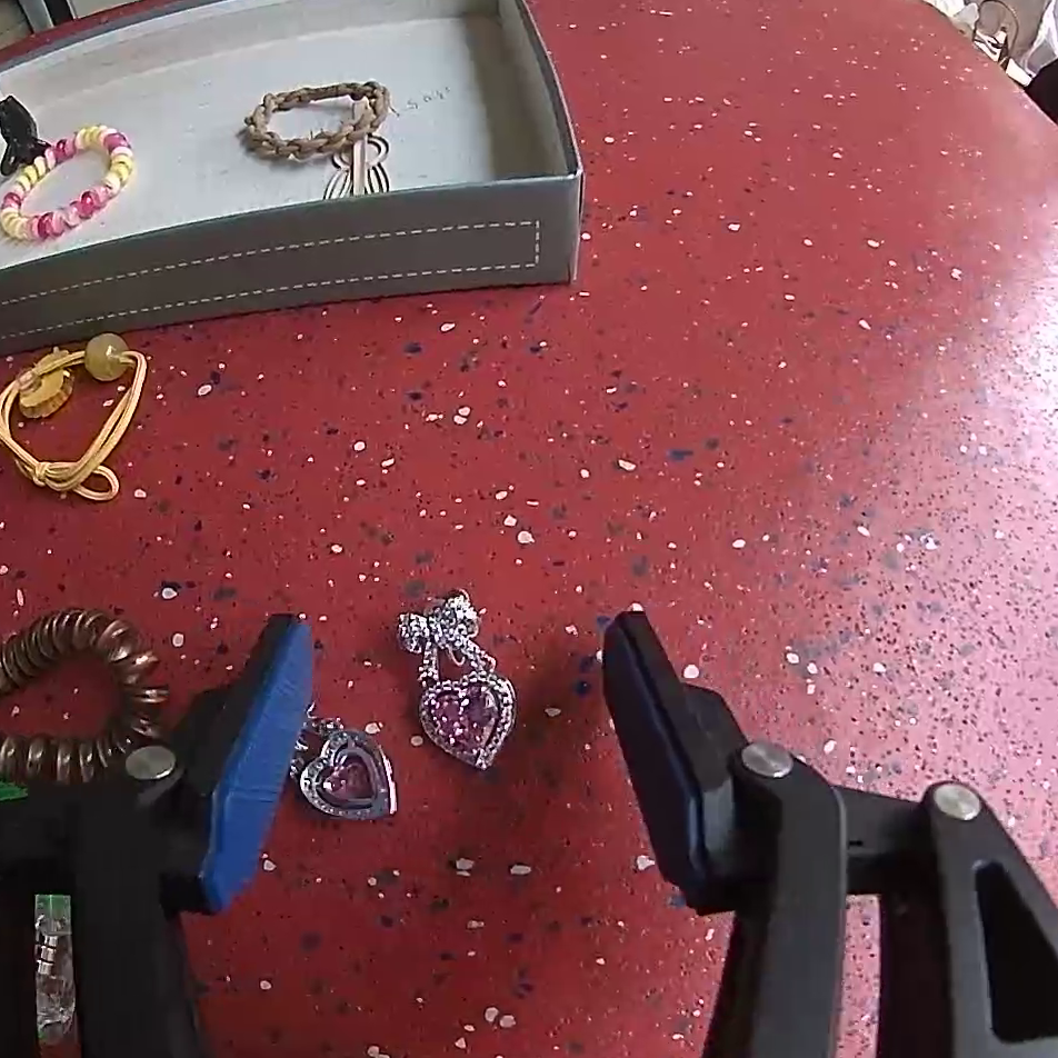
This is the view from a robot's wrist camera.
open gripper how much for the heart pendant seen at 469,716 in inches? 0.7 in
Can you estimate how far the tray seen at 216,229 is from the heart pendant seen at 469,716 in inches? 5.1 in
